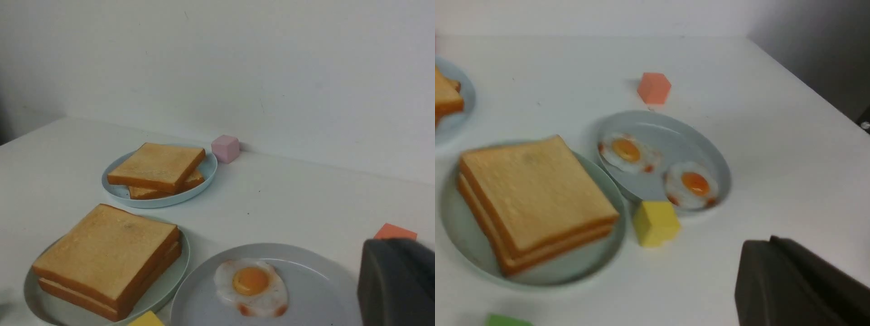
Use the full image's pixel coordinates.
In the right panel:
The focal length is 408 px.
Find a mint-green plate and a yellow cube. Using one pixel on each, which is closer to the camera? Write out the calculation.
Mint-green plate: at (466, 239), depth ≈ 36.8 cm
Yellow cube: at (656, 222), depth ≈ 41.7 cm
Compare the depths: 36.8 < 41.7
Closer: mint-green plate
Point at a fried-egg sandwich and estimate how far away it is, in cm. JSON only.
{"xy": [534, 200], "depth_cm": 37.5}
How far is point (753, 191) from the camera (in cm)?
57.1
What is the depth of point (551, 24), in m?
0.682
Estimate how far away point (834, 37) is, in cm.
119.5
